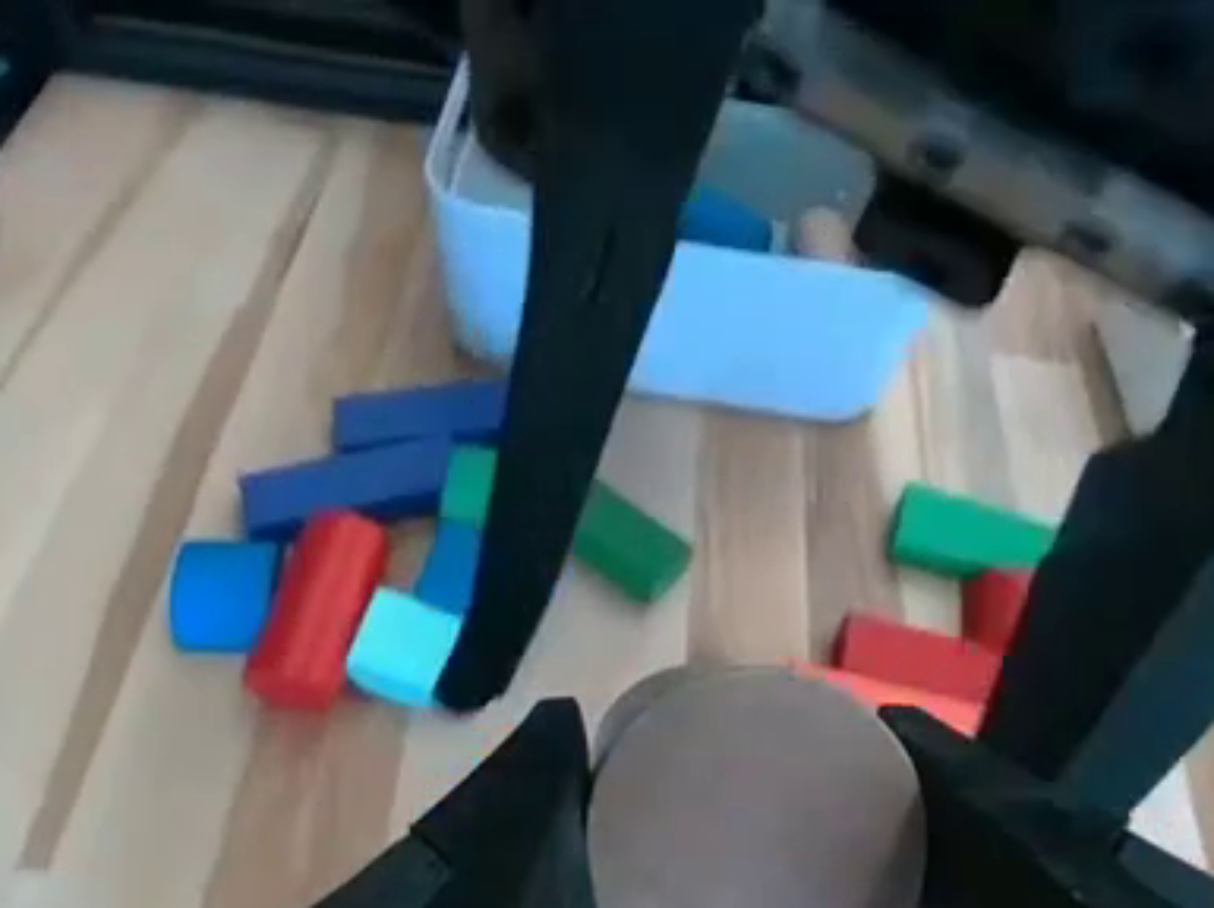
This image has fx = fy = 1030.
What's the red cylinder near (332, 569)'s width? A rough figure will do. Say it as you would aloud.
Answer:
three centimetres
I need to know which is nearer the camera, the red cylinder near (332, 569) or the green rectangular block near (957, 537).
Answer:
the red cylinder
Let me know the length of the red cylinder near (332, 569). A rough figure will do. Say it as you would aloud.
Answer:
seven centimetres
